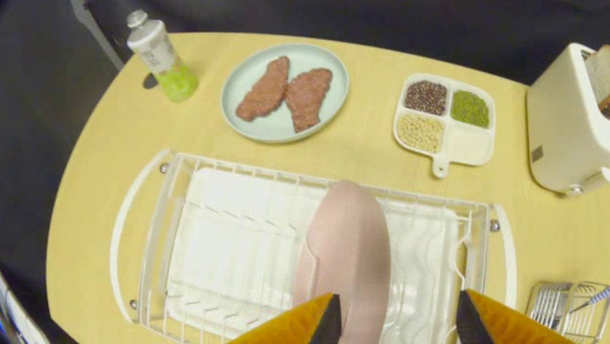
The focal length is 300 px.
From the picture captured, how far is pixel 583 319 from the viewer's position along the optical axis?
258mm

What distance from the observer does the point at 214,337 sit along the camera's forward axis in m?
0.32

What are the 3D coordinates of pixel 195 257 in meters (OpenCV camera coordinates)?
(-0.156, 0.124, 0.369)

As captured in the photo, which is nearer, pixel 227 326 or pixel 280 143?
pixel 227 326

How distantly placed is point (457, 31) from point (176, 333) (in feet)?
2.41

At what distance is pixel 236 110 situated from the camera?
453mm

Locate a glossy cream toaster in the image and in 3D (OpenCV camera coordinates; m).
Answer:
(578, 126), at (0.326, -0.071, 0.248)

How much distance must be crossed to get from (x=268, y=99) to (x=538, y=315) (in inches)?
20.89

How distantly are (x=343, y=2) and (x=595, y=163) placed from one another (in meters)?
0.53

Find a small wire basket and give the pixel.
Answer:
(555, 303)

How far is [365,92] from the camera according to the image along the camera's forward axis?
45.4cm

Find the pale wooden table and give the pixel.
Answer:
[105, 145]

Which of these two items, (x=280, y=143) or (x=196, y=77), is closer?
(x=280, y=143)

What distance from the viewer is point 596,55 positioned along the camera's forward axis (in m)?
0.24

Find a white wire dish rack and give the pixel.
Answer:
(170,247)

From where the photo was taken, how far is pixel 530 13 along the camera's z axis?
1.131 feet

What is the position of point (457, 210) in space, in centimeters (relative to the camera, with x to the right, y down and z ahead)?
(20.1, 6.0, 36.1)

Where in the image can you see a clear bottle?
[161,57]

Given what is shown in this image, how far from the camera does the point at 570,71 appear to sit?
0.883ft

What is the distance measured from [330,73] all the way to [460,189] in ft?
0.94

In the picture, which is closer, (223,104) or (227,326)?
(227,326)

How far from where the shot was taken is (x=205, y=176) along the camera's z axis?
1.375ft
